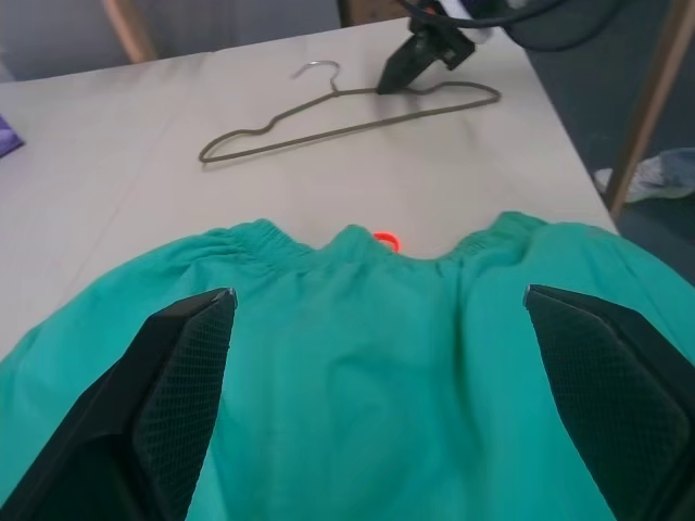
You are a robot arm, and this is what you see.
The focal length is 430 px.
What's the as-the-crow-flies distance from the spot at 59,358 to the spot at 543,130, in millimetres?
Looks like 365 millimetres.
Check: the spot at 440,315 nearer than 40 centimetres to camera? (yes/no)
Yes.
